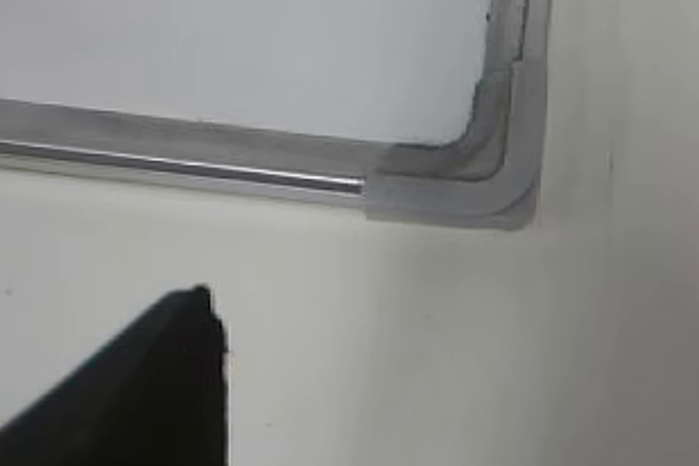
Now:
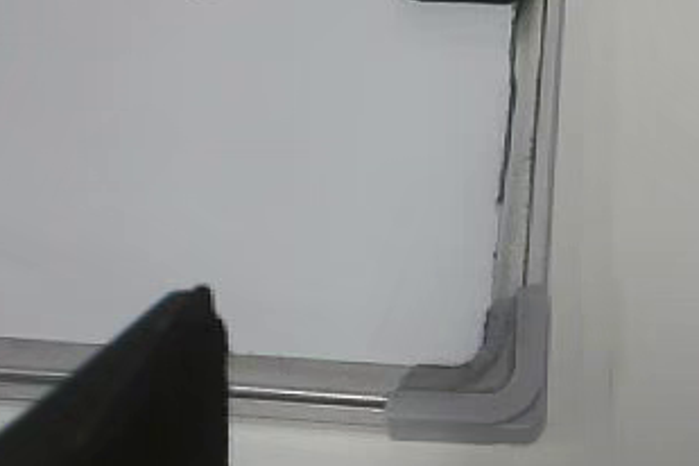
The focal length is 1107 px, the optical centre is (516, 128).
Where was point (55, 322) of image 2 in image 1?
out of view
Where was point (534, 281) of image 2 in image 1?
[532, 52]
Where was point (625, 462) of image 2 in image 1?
[623, 258]
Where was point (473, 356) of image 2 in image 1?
[460, 135]
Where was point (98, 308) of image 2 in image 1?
[27, 59]
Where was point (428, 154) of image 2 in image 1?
out of view
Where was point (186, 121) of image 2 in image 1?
out of view
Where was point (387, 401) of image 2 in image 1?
[364, 184]
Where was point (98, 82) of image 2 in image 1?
out of view
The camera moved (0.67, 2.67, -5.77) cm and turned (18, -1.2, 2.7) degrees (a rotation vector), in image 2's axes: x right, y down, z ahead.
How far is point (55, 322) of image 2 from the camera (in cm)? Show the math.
Same point in image 1: out of view, so can't triangulate
Depth ≈ 36.7 cm
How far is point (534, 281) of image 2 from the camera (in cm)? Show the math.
Same point in image 1: (532, 52)
Lens distortion: small
Corrected for the turn = (532, 52) rotated by (-18, 1.2, -2.7) degrees = (561, 404)
Parallax in y = 404 − 281 = 123 px
Pixels from centre = 404 − 128 = 276 px
Depth = (focal length × move down − pixels from centre × move ahead) / parallax = (1107 × 2.67 − 276 × (-5.77)) / 123 = (2955.69 − (-1592.52)) / 123 = 4548.21 / 123 = 37.0 cm
